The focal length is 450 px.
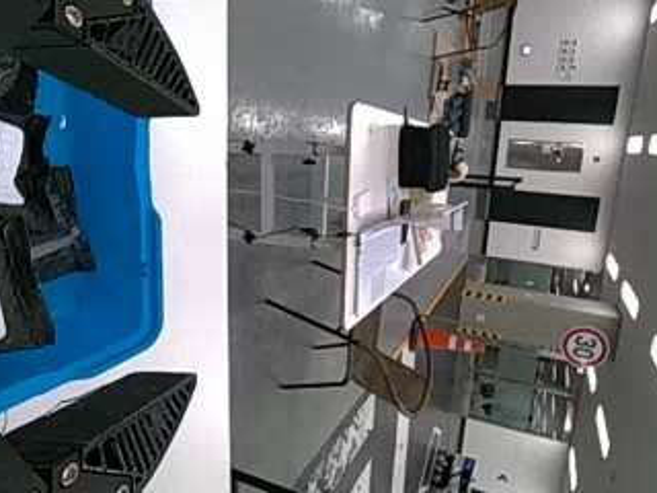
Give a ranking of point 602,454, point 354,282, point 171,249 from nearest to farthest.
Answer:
point 171,249
point 354,282
point 602,454

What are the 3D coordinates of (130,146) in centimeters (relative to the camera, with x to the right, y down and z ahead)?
(-16.1, -8.2, 37.5)

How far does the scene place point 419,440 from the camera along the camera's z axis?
6367mm

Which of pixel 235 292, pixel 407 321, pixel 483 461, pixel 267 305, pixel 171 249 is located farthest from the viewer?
pixel 483 461

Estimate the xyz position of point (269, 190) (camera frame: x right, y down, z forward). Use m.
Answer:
(-0.171, -0.169, 1.342)

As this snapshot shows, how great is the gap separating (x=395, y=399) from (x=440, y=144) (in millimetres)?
1167

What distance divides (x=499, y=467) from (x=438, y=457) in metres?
1.273

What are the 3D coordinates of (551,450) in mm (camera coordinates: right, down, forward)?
(4230, 3886, 8088)

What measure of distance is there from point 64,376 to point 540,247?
30.539ft

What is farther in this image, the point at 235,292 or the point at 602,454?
the point at 602,454

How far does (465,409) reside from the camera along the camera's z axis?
8.986m

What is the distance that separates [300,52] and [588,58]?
7.229 meters

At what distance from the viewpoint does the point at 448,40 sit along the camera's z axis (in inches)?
189.43

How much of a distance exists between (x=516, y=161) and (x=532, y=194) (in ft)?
2.339

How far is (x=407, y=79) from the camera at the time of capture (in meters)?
3.818

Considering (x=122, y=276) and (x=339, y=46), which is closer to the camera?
(x=122, y=276)

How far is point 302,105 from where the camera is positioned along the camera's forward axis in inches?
91.76

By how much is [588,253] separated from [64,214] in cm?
934.9

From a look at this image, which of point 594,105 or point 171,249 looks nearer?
point 171,249

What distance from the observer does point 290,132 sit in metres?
2.252

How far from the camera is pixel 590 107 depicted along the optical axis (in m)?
7.488

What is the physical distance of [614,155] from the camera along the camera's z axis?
748.9 centimetres

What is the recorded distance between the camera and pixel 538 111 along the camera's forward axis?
310.44 inches
